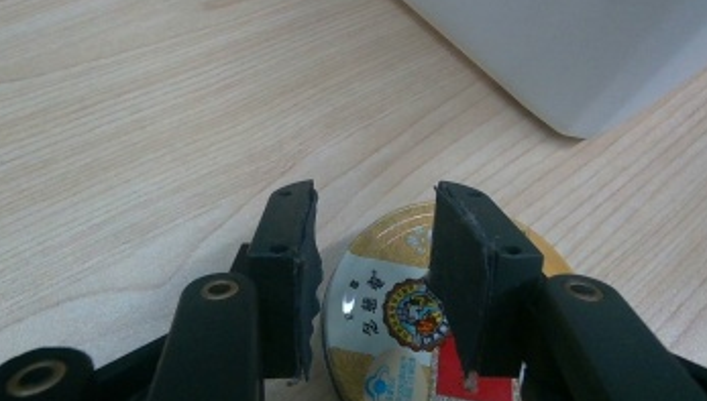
### Along the optical axis, what's the offset from the round gold tin near (432, 338) to the surface at (45, 7)?
76 millimetres.

### Along the optical axis, what's the offset from the surface at (233, 316) to the surface at (351, 169)?
95 millimetres.

### Along the optical axis, what's the offset from the surface at (98, 397) to the surface at (143, 135)?
97 millimetres.

### Along the optical axis, what's the offset from the surface at (237, 167) to the surface at (467, 62)?
39 millimetres.

### Checking: how far is the surface at (233, 316) from the round gold tin near (432, 338)?
59 millimetres.

### Roughly how far is the surface at (98, 397) from the surface at (45, 7) in the actual scene?
192 millimetres.

### Distance from the surface at (467, 62) to the surface at (143, 135)?
135 millimetres.

